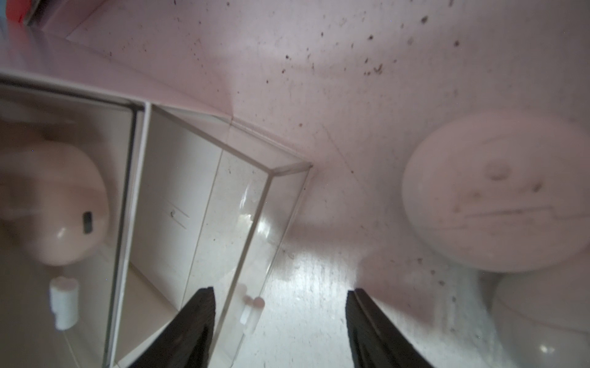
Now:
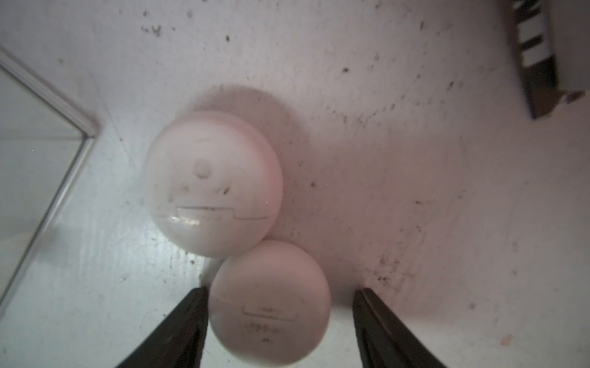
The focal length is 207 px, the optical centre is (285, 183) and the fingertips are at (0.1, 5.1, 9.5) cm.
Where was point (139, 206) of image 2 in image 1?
[374, 229]
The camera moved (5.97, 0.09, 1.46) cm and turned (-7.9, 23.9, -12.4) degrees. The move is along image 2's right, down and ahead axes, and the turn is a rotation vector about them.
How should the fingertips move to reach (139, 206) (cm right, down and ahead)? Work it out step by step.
Match in image 1: (374, 229)
Lens distortion: small
Corrected for the turn = (374, 229) rotated by (7.9, -23.9, 12.4) degrees = (275, 205)
Shift in x = 275 - 139 = 136 px
Pixels from centre = 275 - 285 = -10 px
Depth = (focal length * move right - pixels from centre * move ahead) / shift = (207 * 5.97 - (-10) * 1.46) / 136 = (1235.79 - (-14.6)) / 136 = 1250.39 / 136 = 9.2 cm
Right of the camera = (x - centre x) * depth / focal length = (139 - 285) * 9.2 / 207 = -6.5 cm
Down from the camera = (y - centre y) * depth / focal length = (206 - 183) * 9.2 / 207 = 1.0 cm
Offset = (right, down, depth) - fingertips = (-6.5, 1.0, 9.2) - (0.1, 5.1, 9.5) = (-6.6, -4.1, -0.3) cm
Between the fingers? no
